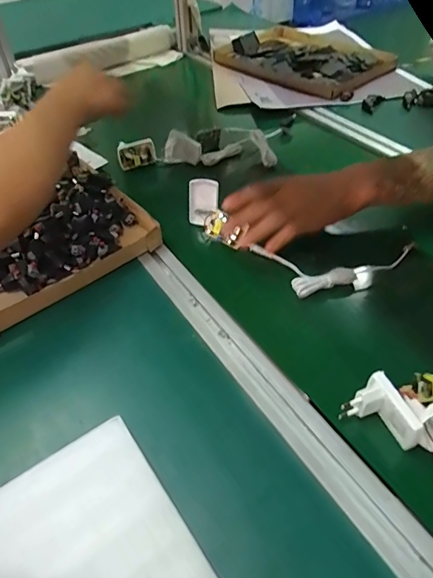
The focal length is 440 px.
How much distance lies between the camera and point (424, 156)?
0.555 meters

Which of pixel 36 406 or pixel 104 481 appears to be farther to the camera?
pixel 36 406

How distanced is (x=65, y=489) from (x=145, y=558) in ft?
0.273

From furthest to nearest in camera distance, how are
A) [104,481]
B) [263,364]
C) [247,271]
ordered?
1. [247,271]
2. [263,364]
3. [104,481]

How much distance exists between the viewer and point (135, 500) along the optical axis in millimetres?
333

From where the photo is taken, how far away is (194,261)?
2.027 ft

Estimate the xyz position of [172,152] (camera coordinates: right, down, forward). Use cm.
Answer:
(-7.2, -22.4, 71.7)

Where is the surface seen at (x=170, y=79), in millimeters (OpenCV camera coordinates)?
(-124, -561, 1170)

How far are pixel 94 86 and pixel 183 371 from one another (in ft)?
1.295

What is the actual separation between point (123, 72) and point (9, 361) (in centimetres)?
87.5

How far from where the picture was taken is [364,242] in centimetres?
61.7

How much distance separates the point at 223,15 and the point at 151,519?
4.825 ft

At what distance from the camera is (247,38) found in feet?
3.617

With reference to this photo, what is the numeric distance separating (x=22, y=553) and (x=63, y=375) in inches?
6.92

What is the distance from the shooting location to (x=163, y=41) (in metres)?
1.138

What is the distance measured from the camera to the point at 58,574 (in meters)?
0.306

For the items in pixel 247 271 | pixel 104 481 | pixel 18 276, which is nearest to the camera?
pixel 104 481

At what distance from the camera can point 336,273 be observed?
505 mm

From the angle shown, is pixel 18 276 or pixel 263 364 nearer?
pixel 263 364

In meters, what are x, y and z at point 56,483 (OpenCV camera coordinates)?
(-0.127, 0.154, 0.347)

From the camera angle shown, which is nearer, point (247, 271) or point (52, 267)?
point (52, 267)

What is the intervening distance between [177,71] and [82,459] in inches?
42.59

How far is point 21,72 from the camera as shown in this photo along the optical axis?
0.914 meters
